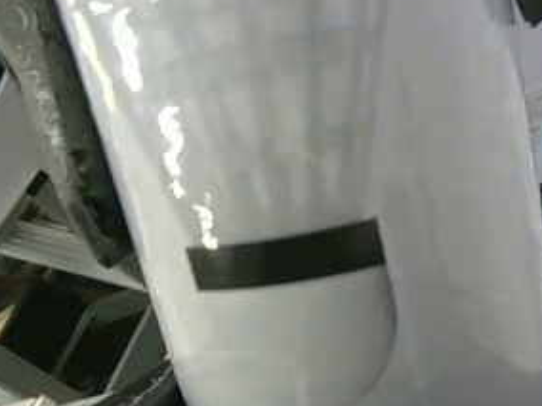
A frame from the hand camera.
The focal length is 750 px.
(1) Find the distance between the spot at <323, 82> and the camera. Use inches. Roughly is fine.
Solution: 4 inches
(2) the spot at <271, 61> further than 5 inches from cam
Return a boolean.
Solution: False
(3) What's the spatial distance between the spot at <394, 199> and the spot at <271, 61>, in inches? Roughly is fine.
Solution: 1 inch
